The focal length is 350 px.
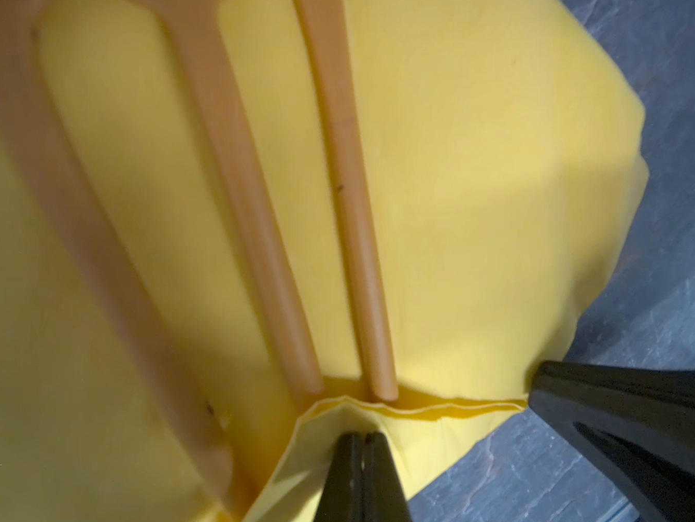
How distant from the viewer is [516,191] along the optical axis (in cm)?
9.7

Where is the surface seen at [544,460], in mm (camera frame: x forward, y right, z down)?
(156, 90, 85)

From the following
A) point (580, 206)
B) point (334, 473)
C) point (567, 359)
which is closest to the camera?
point (334, 473)

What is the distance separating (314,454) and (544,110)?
0.345 ft

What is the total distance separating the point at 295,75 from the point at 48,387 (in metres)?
0.07

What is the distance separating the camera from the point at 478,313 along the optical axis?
106mm

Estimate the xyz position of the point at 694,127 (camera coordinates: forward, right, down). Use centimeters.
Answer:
(12.8, 13.5, -4.8)

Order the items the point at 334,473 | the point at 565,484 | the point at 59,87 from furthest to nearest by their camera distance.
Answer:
the point at 565,484, the point at 334,473, the point at 59,87

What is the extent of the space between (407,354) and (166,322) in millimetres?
63

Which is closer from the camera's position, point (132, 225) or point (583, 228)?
point (132, 225)

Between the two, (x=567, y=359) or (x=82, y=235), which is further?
(x=567, y=359)

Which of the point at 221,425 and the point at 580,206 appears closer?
the point at 221,425

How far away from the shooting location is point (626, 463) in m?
0.11

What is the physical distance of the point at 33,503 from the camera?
0.243 ft

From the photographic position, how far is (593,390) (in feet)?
0.35

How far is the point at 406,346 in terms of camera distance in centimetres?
10.0

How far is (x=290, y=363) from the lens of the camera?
0.277ft

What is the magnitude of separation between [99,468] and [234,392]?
3.0 cm

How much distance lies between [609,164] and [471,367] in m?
0.08

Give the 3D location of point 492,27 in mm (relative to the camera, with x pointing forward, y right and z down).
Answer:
(80, 34, -52)

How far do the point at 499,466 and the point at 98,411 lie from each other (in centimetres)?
14.3

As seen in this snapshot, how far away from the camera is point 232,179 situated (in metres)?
0.07

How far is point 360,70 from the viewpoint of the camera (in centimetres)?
7.3
